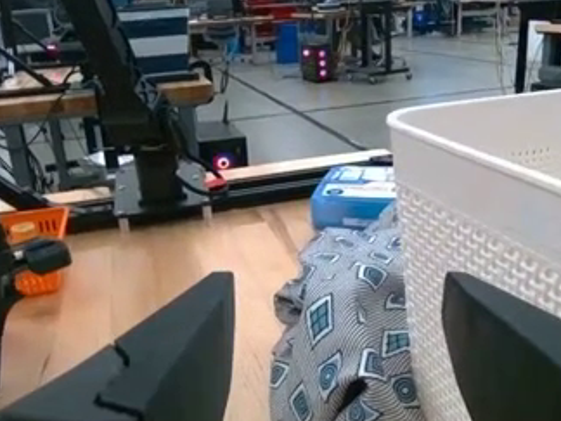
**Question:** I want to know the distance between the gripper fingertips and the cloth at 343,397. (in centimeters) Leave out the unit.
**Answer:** 15.6

